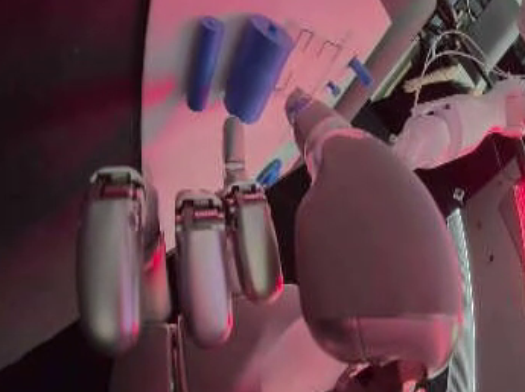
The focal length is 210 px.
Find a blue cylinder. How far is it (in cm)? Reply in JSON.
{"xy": [264, 49], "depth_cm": 11.7}
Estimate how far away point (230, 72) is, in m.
0.148
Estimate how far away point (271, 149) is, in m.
0.331
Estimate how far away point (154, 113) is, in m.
0.121
